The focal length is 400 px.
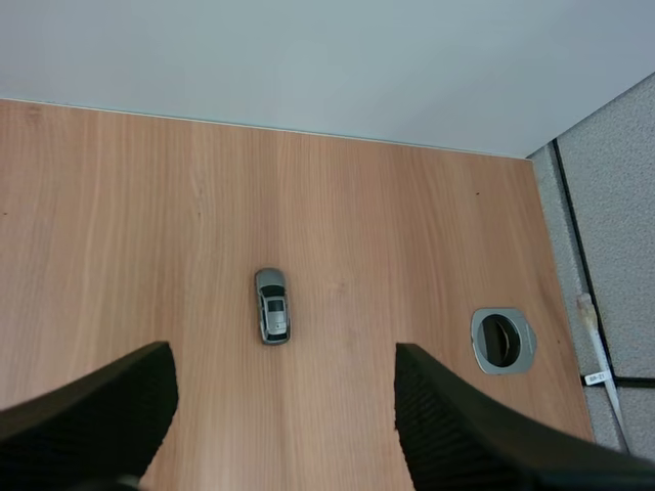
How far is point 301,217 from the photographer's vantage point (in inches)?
15.54

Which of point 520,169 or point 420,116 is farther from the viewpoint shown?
point 520,169

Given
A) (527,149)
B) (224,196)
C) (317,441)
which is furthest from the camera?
(527,149)

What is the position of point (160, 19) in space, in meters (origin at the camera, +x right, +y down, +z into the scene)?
(-0.117, -0.158, 0.270)

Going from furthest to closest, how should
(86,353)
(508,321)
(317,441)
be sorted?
(508,321), (317,441), (86,353)

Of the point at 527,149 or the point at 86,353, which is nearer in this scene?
the point at 86,353

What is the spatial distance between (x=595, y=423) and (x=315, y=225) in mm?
373

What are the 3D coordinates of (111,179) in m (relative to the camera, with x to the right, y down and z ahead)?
(-0.195, -0.062, 0.350)

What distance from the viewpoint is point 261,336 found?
351 millimetres

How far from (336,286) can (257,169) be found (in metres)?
0.140

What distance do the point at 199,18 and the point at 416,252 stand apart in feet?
0.941

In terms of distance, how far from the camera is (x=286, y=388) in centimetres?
34.6

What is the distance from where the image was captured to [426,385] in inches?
3.49

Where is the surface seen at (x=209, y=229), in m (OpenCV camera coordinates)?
(-0.111, -0.018, 0.364)

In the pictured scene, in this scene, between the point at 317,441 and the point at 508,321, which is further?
the point at 508,321

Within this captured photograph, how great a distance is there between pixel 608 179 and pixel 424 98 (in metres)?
0.222

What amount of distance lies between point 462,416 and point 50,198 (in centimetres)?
37.4

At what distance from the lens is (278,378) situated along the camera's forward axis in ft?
1.134

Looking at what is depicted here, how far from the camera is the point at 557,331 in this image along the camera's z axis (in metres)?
0.450

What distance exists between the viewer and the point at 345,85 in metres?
0.356

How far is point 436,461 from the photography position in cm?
8.1

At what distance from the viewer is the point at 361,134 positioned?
1.434 feet

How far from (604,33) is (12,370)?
534 millimetres
